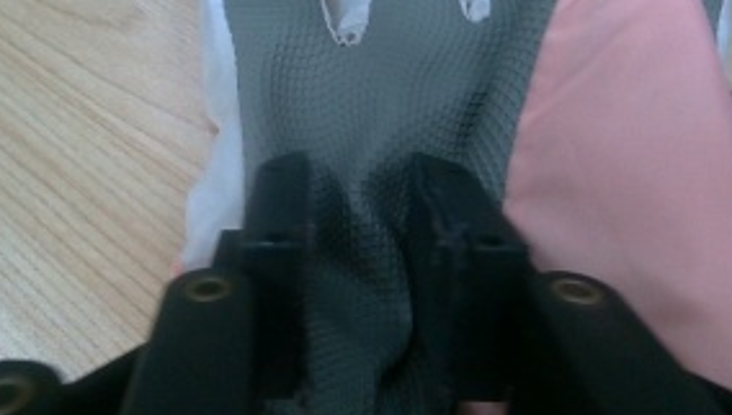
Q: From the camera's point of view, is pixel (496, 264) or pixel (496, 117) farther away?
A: Pixel (496, 117), it's more distant.
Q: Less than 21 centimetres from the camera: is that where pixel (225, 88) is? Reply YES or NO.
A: YES.
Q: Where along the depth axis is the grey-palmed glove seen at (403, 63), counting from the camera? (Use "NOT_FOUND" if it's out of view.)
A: That's 11.9 centimetres.
